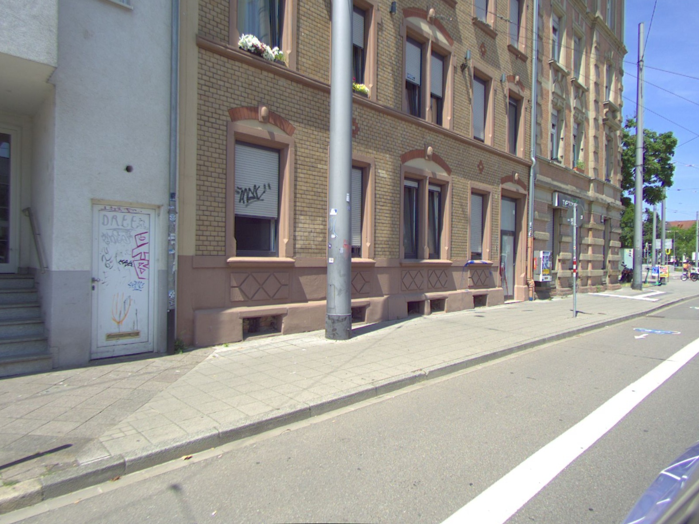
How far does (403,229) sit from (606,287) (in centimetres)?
1452

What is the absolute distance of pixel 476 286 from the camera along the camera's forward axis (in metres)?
12.6

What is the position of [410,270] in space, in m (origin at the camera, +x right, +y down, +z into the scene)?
(1.44, 0.21, 10.39)

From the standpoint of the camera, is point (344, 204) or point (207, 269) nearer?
point (207, 269)

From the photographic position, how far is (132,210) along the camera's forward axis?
6.02 m

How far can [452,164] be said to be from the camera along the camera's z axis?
11.6 metres

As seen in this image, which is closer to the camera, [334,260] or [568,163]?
[334,260]

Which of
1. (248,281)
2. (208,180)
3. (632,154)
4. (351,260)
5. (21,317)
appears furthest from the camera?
(632,154)

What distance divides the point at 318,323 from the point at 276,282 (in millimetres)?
1219

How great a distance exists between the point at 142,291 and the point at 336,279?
3064 millimetres

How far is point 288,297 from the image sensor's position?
25.7 feet

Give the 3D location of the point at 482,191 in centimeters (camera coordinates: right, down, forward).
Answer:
(391, -202, 1305)

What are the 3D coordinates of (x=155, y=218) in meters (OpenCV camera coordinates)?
(-2.87, -0.63, 6.26)

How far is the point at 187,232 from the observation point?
646cm

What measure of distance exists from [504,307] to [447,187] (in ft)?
12.4

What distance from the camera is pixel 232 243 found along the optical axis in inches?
323

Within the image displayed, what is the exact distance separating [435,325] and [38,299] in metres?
6.92

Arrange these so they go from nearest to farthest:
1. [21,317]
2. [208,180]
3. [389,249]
1. [21,317]
2. [208,180]
3. [389,249]

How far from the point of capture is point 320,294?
27.5ft

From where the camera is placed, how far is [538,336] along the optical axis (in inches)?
332

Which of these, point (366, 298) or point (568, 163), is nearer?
point (366, 298)

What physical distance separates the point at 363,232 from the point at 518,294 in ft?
26.0

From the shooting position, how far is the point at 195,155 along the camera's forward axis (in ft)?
21.5
